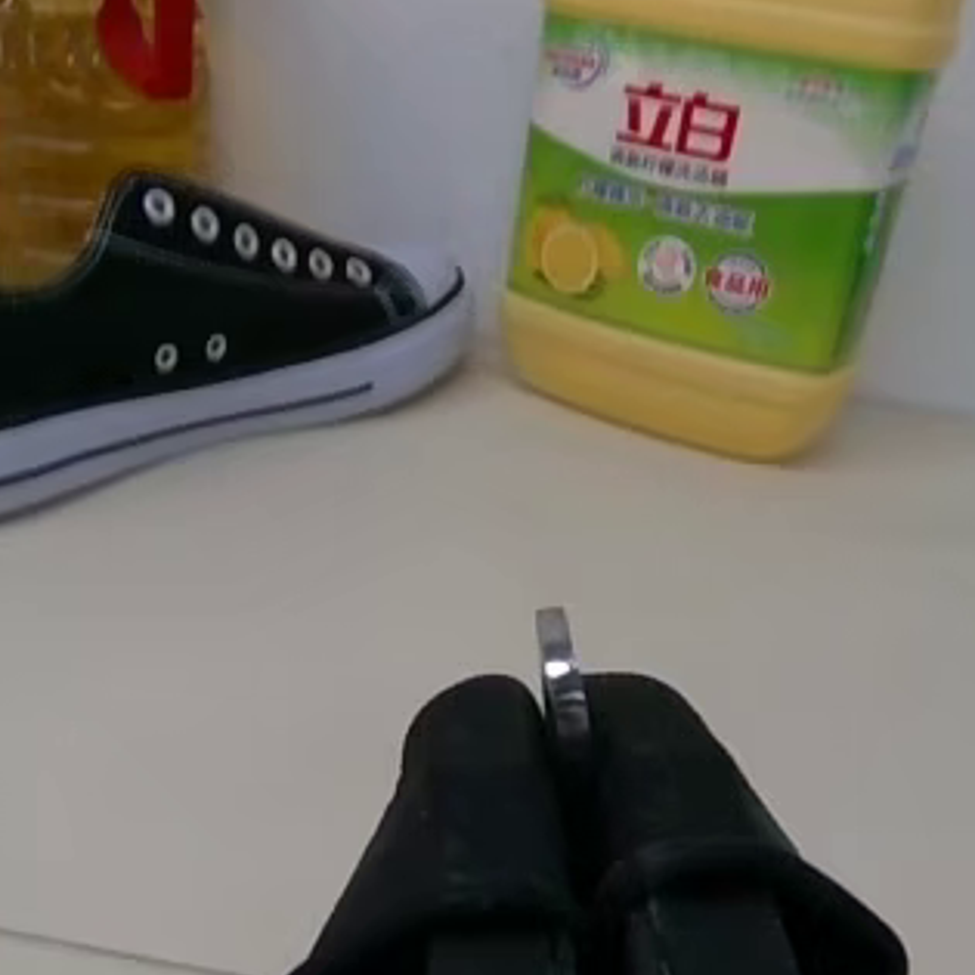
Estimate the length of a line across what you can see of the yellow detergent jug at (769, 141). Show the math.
True size ≈ 13.5 cm
Edge pixels: (537, 83), (909, 176)
Size in the image = √((909 - 537)² + (176 - 83)²) = 383 px
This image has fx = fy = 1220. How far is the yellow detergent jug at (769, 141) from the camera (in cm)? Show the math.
Depth = focal length × true size / size in the image = 1220 × 13.5 / 383 = 43.0 cm
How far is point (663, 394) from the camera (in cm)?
46.4
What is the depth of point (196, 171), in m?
0.49
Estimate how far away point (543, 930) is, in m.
0.06
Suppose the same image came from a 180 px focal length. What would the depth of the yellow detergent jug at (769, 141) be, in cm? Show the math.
Depth = focal length × true size / size in the image = 180 × 13.5 / 383 = 6.3 cm
